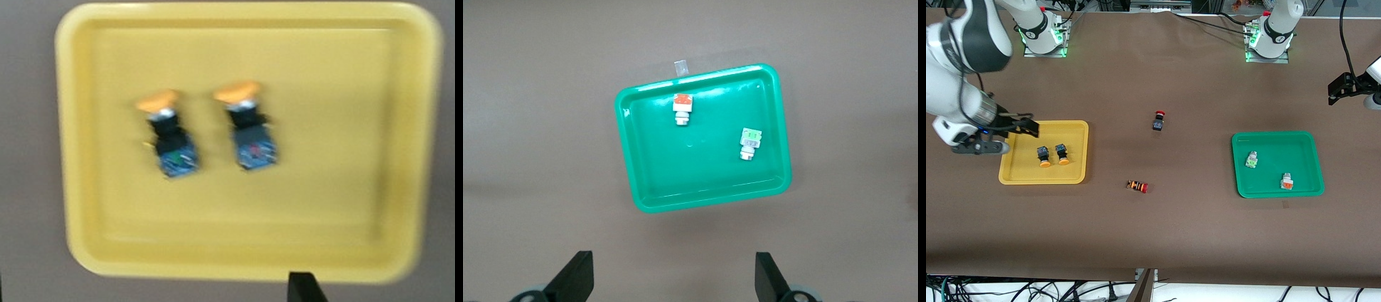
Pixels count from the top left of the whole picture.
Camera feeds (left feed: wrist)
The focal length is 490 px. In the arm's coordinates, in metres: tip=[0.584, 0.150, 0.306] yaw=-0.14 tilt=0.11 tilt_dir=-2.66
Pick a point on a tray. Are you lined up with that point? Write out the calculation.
Tray: at (368, 181)
Spot straight below the gripper: (196, 110)
Gap right in the image ≈ 0.166 m
Gap up in the image ≈ -0.070 m
Image right, in the arm's axes = (cos(yaw), sin(yaw)) = (cos(-0.14), sin(-0.14)) = (0.990, -0.140)
Image up, in the arm's axes = (-sin(yaw), cos(yaw)) = (0.140, 0.990)
Move = gap right · image right + gap up · image up = 0.166 · (0.990, -0.140) + (-0.070) · (0.140, 0.990) = (0.155, -0.093) m
New position = tip + move = (0.584, 0.150) + (0.155, -0.093) = (0.739, 0.057) m
Length of the move = √(0.155² + (-0.093)²) = 0.181 m
Lined up (within 0.02 m)? 0.181 ≥ 0.02, so no
